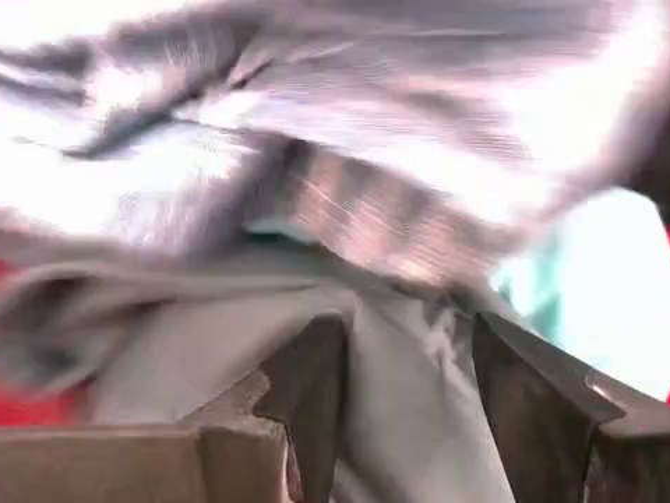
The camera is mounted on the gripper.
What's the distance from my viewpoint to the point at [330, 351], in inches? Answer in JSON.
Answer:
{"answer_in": 3.3}
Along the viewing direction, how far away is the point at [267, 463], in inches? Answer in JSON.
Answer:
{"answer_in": 2.0}
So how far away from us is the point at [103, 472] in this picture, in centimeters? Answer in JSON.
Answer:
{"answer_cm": 3.7}
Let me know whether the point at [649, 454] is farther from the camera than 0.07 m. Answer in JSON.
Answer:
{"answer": false}
